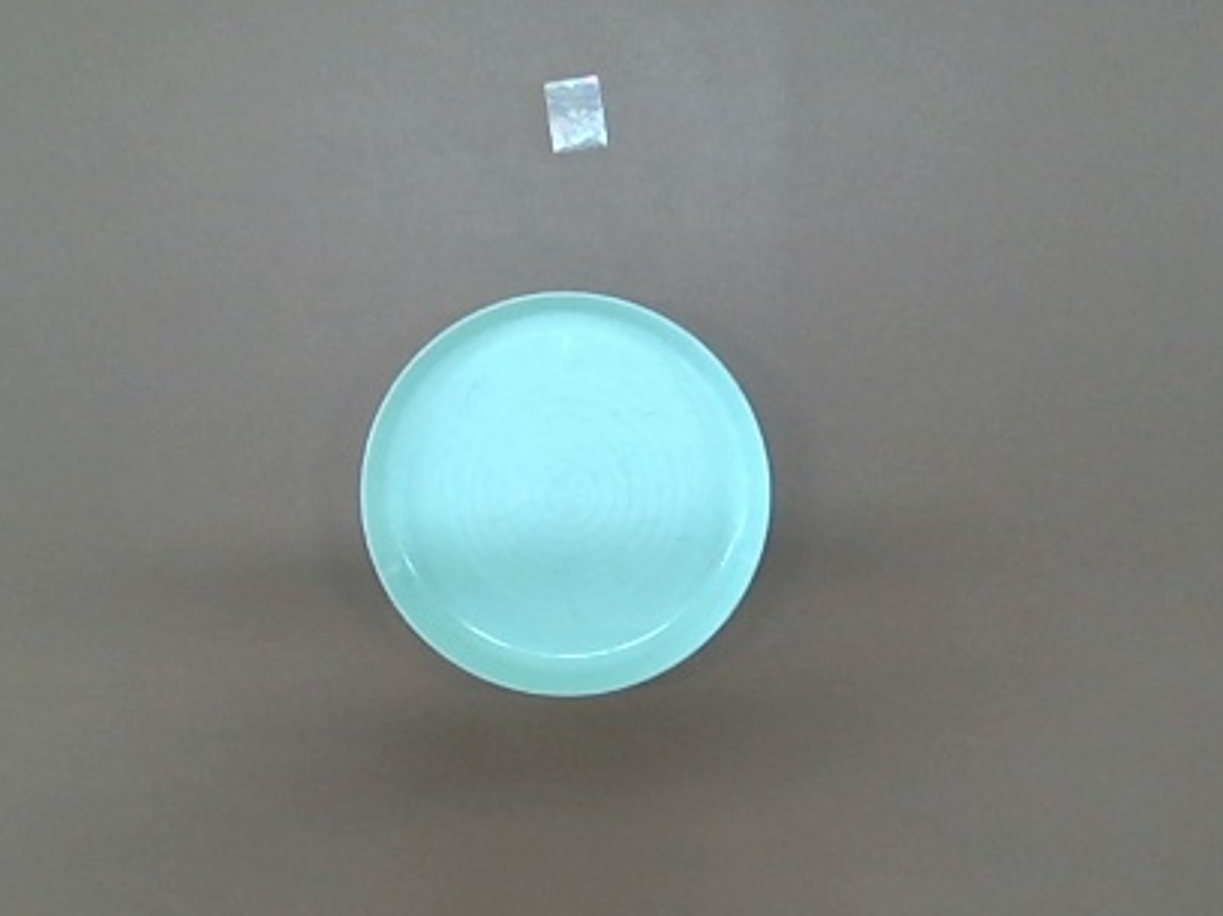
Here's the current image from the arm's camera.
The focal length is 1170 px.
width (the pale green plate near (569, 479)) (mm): 184
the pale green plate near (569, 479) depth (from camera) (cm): 54.0
